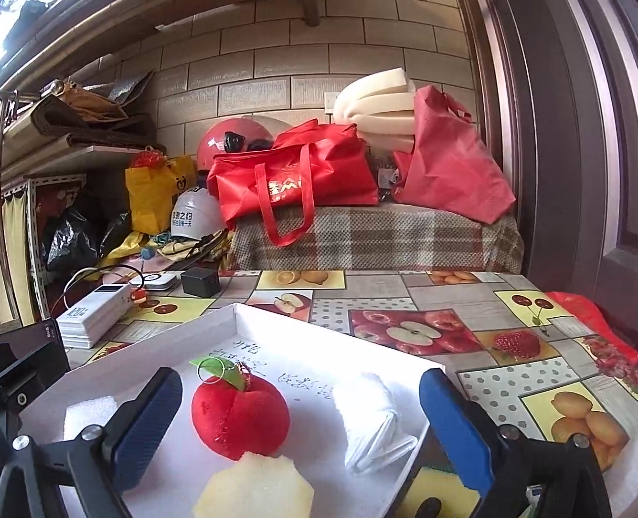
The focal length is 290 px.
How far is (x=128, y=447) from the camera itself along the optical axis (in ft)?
0.19

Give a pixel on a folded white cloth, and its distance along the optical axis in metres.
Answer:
[373,428], 0.153 metres

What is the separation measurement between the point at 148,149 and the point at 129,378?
0.87 metres

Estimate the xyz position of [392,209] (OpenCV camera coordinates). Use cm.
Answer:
(17.5, -11.9, 68.3)

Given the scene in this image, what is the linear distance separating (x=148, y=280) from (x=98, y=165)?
686 millimetres

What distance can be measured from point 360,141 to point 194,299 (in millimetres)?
547

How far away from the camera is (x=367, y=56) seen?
88.1 centimetres

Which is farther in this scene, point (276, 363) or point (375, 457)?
point (276, 363)

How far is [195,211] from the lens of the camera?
80.1 centimetres

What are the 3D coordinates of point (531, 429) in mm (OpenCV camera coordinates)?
(189, 140, 172)

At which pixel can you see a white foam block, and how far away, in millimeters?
[87, 411], 156 millimeters

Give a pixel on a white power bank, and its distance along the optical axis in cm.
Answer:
(94, 314), 30.7 cm

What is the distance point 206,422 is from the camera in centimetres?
14.8

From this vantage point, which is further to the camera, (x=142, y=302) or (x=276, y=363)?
(x=142, y=302)

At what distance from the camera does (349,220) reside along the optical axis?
67.8cm

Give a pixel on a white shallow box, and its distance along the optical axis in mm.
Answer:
(256, 314), 323 mm

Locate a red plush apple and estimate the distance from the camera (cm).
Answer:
[240, 416], 15.7 cm

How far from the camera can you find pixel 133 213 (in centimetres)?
80.3

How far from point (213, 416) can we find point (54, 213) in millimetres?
1127

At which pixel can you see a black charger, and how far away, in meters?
[201,281], 0.466 meters

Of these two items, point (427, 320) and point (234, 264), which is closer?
point (427, 320)

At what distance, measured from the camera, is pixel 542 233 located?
0.60 meters

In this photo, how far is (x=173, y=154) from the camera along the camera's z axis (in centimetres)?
100.6
